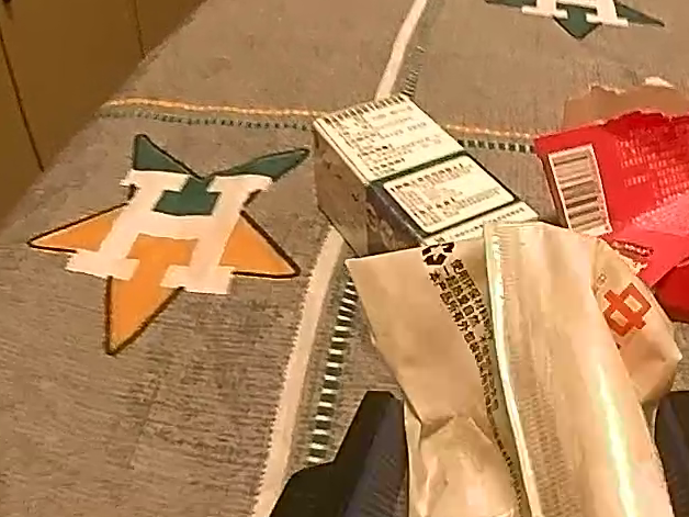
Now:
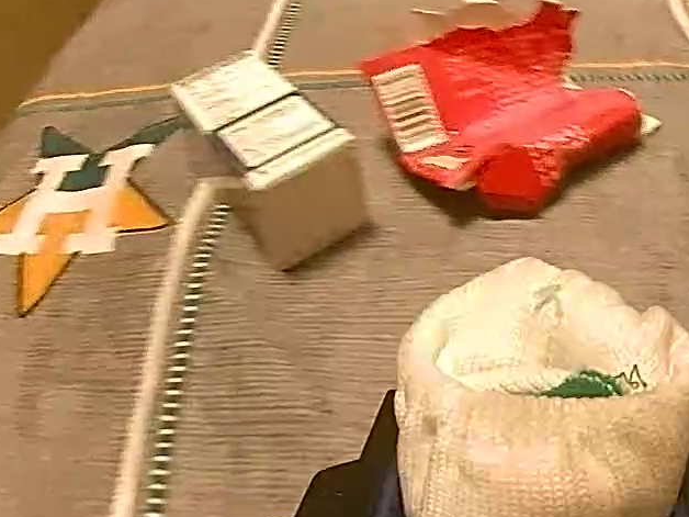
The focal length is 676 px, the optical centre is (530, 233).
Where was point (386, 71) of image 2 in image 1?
[562, 150]
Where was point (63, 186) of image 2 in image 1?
[160, 206]
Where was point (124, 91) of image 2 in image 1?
[231, 110]
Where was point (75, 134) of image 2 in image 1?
[173, 149]
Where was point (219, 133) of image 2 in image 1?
[382, 185]
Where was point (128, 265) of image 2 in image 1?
[247, 314]
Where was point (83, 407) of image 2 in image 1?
[192, 475]
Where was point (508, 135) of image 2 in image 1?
[679, 230]
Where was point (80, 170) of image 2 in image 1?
[182, 192]
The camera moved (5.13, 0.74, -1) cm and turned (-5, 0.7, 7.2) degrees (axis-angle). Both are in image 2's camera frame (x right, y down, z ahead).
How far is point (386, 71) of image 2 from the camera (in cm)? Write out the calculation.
In image 1: (562, 150)
Lens distortion: small
Corrected for the turn = (562, 150) rotated by (5, -0.7, -7.2) degrees = (540, 87)
Parallax in x = 540 - 386 = 154 px
Pixels from centre = 540 - 530 = 10 px
Depth = (focal length × move right - pixels from centre × move ahead) / parallax = (676 × 5.13 - 10 × (-1)) / 154 = (3467.88 - (-10)) / 154 = 3477.88 / 154 = 22.6 cm
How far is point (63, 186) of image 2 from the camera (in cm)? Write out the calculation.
In image 1: (160, 206)
Lens distortion: too large to triangulate
Depth ≈ 22.2 cm
